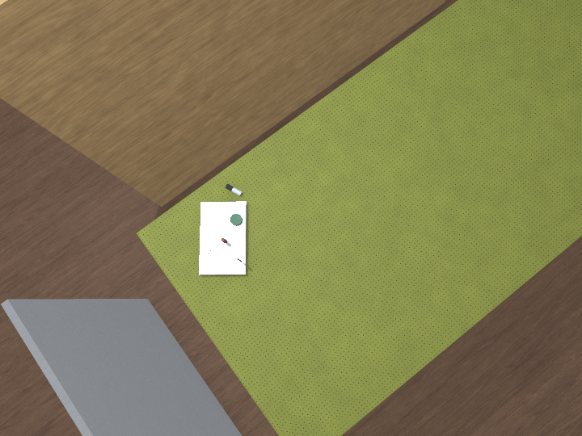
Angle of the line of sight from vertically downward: 11 deg
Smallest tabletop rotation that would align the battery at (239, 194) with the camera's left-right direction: 30 deg
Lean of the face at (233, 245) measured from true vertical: 90 deg
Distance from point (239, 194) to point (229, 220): 0.08 meters
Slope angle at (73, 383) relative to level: 90 deg
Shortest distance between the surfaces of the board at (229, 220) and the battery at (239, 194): 0.02 meters
